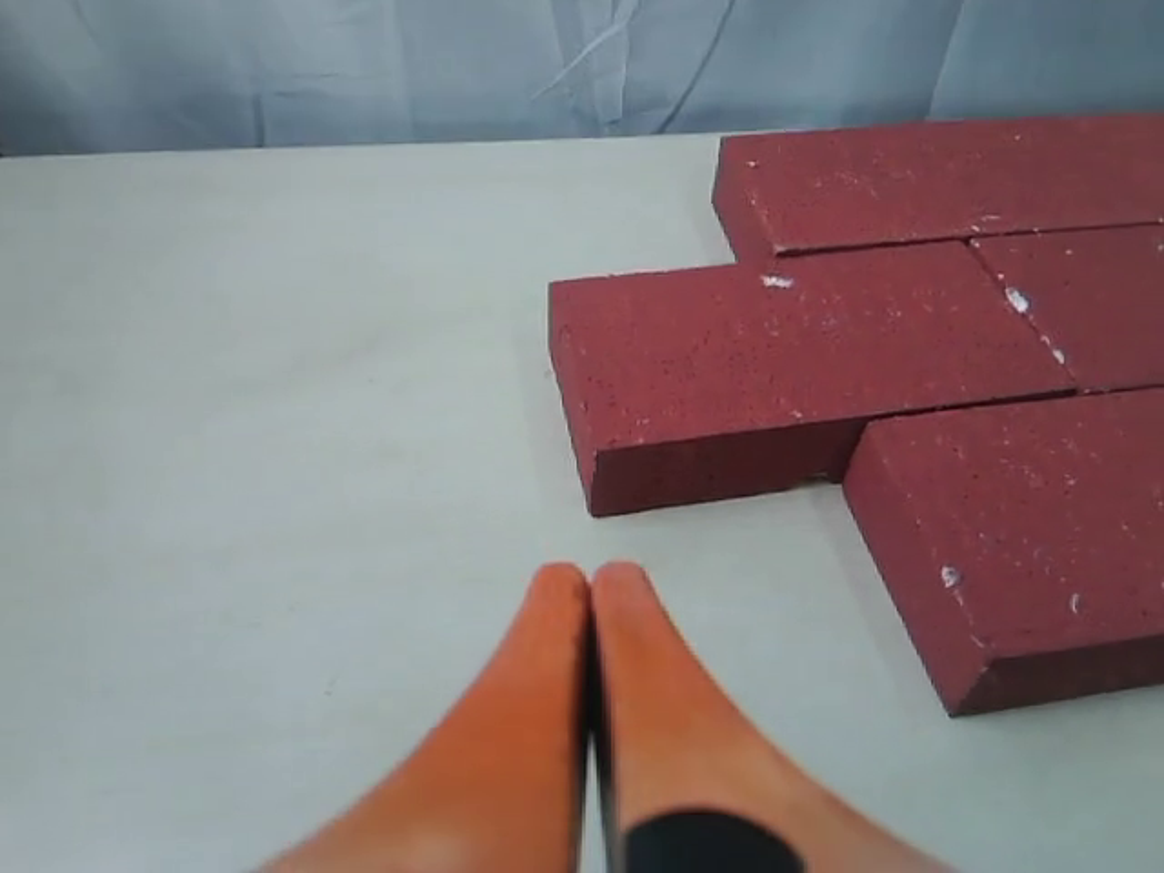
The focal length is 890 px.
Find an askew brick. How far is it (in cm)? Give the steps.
Location: (1012, 519)
Edge pixels: (1000, 407), (1034, 703)
Size in the image = √((1034 − 1000)² + (703 − 407)²) = 298 px
Actual size ≈ 12.9 cm
Depth = focal length × actual size ÷ size in the image = 890 × 12.9 ÷ 298 = 38.5 cm
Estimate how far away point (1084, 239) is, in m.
0.51
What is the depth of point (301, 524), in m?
0.42
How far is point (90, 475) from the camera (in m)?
0.43
